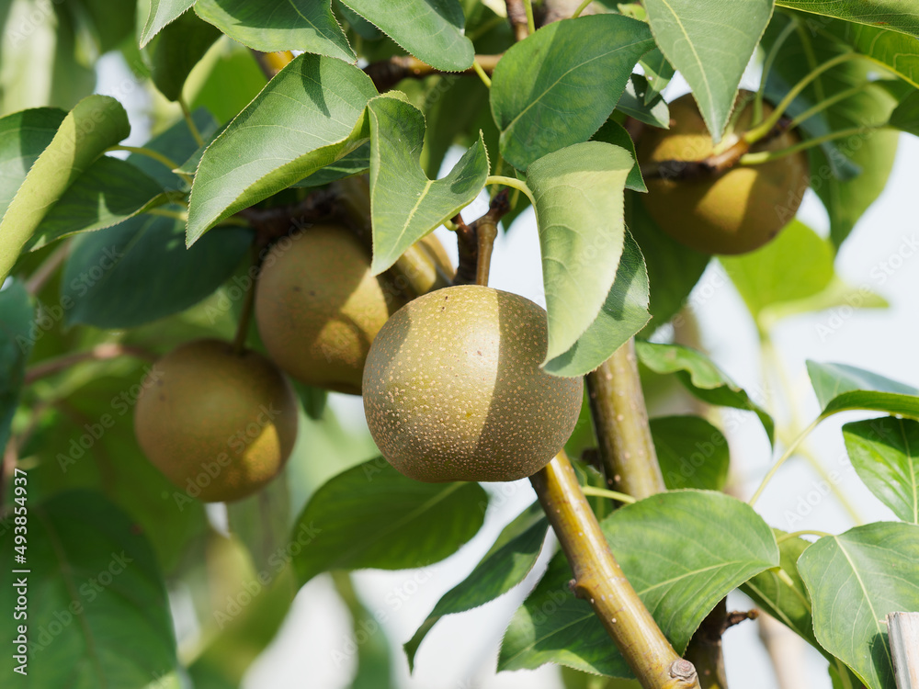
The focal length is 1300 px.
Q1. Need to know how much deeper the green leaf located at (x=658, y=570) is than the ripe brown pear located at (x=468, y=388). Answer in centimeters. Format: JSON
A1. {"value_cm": 7.6}

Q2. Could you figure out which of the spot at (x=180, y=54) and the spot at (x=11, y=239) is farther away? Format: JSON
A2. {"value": "spot at (x=180, y=54)"}

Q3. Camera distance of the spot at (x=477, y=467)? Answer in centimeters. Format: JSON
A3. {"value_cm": 49.8}

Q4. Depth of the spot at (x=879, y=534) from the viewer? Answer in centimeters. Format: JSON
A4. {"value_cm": 54.5}

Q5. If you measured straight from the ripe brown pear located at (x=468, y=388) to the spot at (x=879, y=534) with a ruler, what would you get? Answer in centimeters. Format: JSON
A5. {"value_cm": 19.4}

